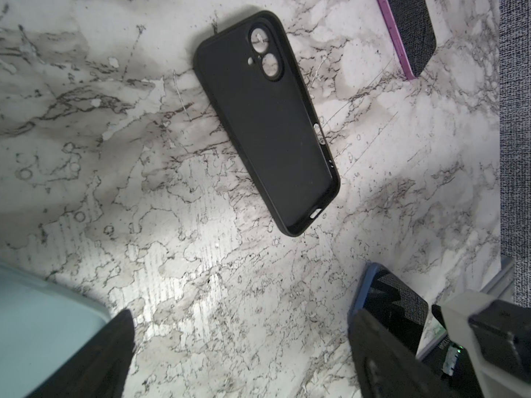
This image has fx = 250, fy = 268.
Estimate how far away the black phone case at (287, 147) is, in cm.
18.7
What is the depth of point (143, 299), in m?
0.15
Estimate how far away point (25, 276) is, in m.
0.12
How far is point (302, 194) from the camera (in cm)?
21.1
